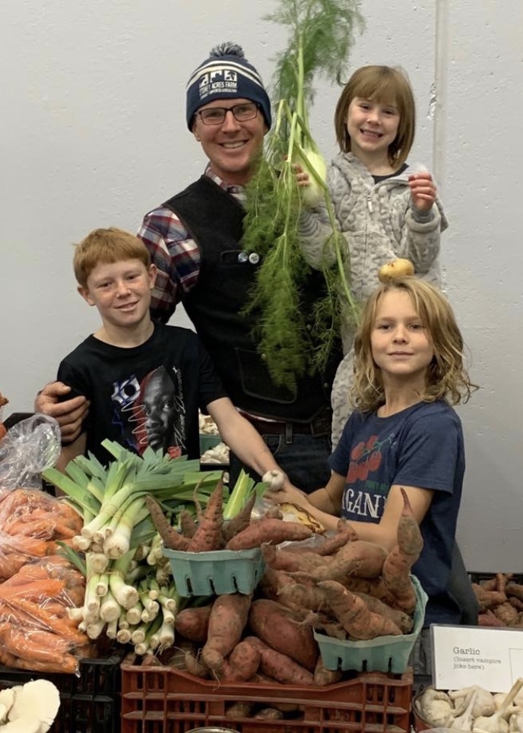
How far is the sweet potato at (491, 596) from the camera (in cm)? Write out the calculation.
Endpoints: (475, 598), (506, 598)
Real size ≈ 9.5 cm
Size in the image = 506 − 475 = 31 px
Focal length ≈ 800 px
Depth = focal length × real size ÷ size in the image = 800 × 9.5 ÷ 31 = 245.2 cm
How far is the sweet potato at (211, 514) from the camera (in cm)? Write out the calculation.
Endpoints: (221, 480), (200, 551)
Real size ≈ 11.7 cm
Size in the image = √((221 − 200)² + (551 − 480)²) = 74 px
Depth = focal length × real size ÷ size in the image = 800 × 11.7 ÷ 74 = 126.5 cm
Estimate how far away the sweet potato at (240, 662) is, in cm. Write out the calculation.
Endpoints: (244, 639), (244, 682)
Real size ≈ 6.2 cm
Size in the image = 682 − 639 = 43 px
Depth = focal length × real size ÷ size in the image = 800 × 6.2 ÷ 43 = 115.3 cm
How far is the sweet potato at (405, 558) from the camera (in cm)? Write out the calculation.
Endpoints: (406, 493), (393, 607)
Real size ≈ 16.9 cm
Size in the image = √((406 − 393)² + (607 − 493)²) = 115 px
Depth = focal length × real size ÷ size in the image = 800 × 16.9 ÷ 115 = 117.6 cm
